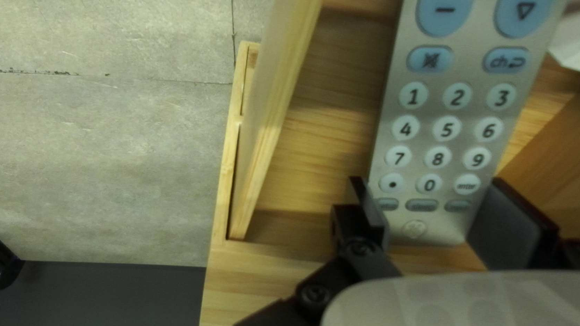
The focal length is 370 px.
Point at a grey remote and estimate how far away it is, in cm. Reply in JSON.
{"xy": [442, 143], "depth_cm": 13.7}
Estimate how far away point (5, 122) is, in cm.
31.4
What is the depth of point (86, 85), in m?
0.28
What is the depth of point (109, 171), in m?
0.36
